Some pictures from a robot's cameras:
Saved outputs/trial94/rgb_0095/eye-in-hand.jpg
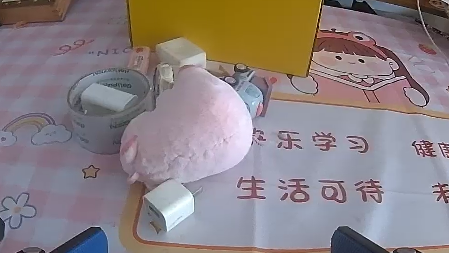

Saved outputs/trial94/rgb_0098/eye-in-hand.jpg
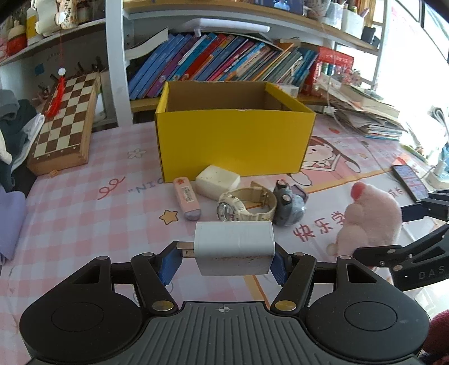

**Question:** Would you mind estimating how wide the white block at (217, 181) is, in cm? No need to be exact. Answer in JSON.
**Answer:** {"estimate_cm": 5}

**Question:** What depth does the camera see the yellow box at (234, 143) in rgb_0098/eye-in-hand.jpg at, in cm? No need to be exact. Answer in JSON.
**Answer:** {"estimate_cm": 30}

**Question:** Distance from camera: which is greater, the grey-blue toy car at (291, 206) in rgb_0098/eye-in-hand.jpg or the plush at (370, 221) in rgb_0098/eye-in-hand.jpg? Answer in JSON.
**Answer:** {"estimate": "grey-blue toy car"}

